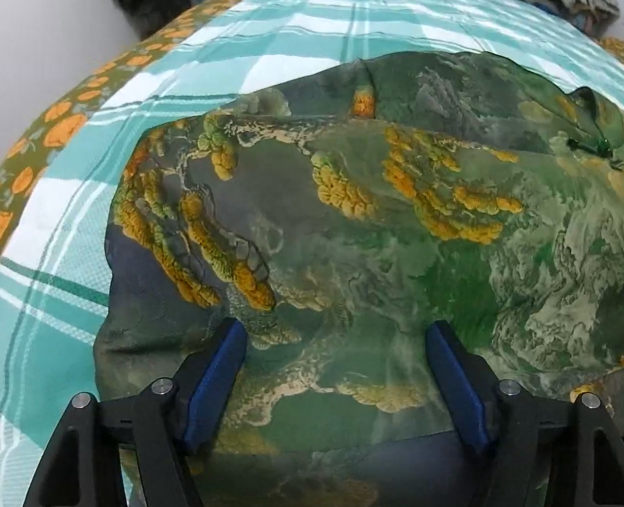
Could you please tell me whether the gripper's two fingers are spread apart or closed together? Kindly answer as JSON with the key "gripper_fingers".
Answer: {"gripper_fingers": "spread apart"}
How far is the teal plaid sheet at <337, 35> to the large green garment at <386, 242>? (Unit: mm) Just the number.
Answer: 274
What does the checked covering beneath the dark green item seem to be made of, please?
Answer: Woven fabric, possibly cotton
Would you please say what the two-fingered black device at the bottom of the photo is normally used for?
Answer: It is normally used for grasping and holding objects.
